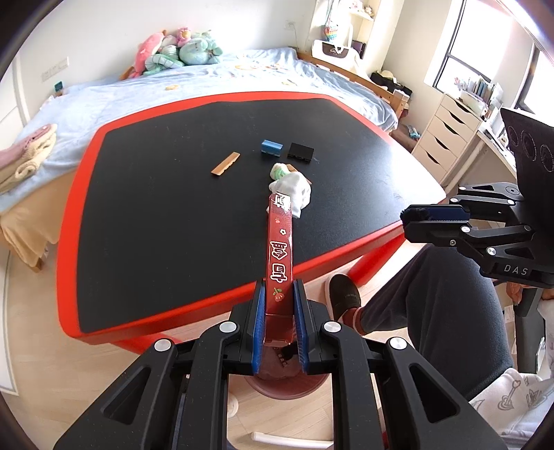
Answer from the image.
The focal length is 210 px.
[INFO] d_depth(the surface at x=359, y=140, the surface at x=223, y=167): 13 cm.
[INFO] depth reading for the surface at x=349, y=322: 55 cm.
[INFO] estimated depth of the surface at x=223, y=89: 65 cm.
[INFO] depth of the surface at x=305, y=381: 43 cm.
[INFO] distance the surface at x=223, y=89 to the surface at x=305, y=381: 97 cm.
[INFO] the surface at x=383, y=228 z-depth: 27 cm.
